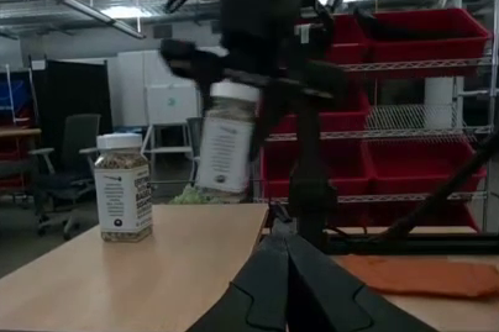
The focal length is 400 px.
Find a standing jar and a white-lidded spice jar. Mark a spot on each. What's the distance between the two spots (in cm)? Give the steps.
Standing jar: at (122, 186), depth: about 39.3 cm
White-lidded spice jar: at (224, 145), depth: about 36.2 cm
Difference in the image plane: about 10.9 cm
Depth difference = 39.3 - 36.2 = 3.1 cm
Distance = sqrt(difference in the image plane^2 + depth difference^2) = sqrt(10.9^2 + 3.1^2) = 11.3 cm
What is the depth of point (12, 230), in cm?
384.5
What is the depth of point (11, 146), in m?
3.647
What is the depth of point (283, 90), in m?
0.371
